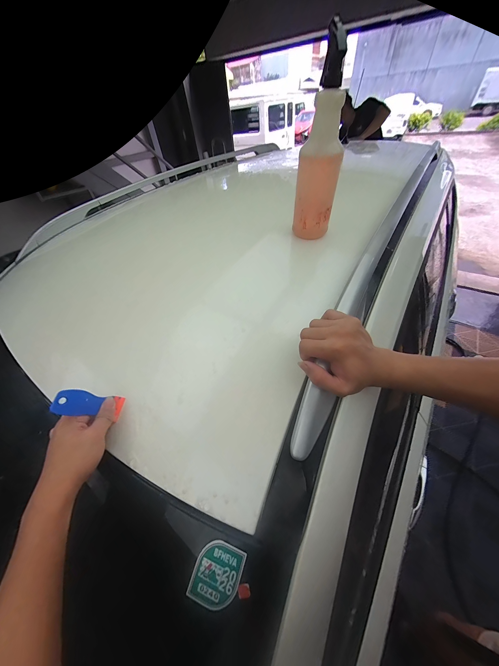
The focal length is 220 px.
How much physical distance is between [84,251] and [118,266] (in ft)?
0.465

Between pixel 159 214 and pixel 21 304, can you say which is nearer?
pixel 21 304

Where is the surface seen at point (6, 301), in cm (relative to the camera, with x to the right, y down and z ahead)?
(-86.4, -11.3, 78.9)

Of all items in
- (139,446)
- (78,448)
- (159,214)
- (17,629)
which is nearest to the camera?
(17,629)

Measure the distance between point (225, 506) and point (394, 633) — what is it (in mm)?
1185

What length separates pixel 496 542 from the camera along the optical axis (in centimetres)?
127.8

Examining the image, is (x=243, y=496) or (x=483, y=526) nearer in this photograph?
(x=243, y=496)

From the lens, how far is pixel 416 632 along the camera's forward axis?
820mm

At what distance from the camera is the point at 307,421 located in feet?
1.016

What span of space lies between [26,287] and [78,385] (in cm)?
42.7

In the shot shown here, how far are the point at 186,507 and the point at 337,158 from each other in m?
0.634

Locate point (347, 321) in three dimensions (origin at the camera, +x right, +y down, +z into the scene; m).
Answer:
(0.138, -0.016, 0.311)

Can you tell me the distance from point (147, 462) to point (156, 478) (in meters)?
0.027

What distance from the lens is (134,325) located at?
1127 mm

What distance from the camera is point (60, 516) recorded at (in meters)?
0.250

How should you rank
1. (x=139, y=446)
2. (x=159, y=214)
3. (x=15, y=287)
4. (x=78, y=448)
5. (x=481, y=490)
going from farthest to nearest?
(x=481, y=490)
(x=159, y=214)
(x=15, y=287)
(x=139, y=446)
(x=78, y=448)

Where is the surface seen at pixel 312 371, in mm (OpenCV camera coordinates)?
(84, 51, 293)

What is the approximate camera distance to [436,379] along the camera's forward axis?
0.897 feet

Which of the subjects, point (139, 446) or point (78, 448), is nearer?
point (78, 448)

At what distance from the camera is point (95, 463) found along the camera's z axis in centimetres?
29.4

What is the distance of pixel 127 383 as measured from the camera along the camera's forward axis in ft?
3.551

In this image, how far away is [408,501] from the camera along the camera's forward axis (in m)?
0.709

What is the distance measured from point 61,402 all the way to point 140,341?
2.969ft
